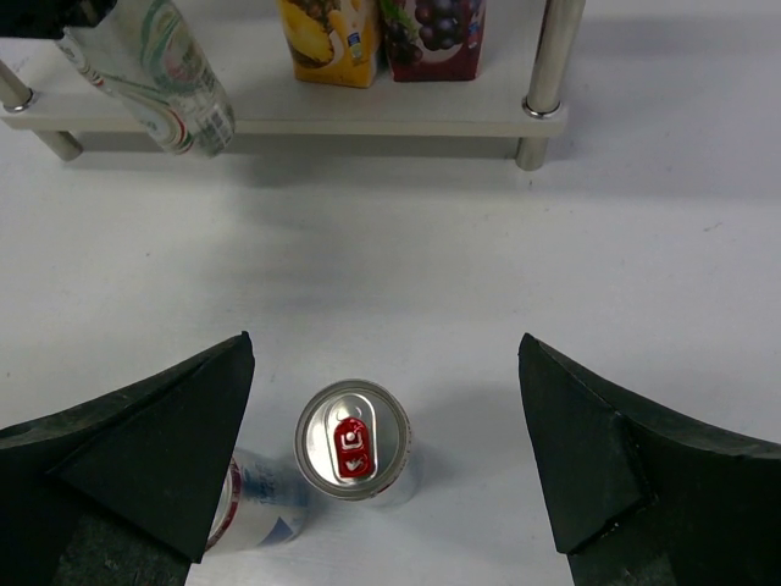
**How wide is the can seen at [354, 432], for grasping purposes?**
The can seen at [354, 432]: about 2.0 in.

